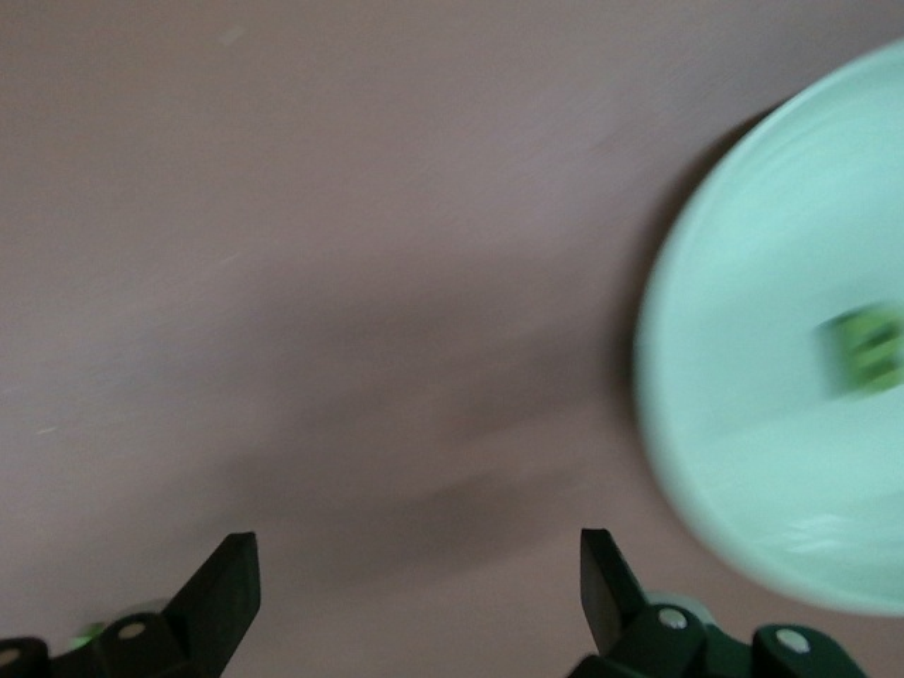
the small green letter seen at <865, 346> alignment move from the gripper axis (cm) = right by 16.0, then up by 5.4
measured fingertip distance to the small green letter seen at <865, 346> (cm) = 17.3
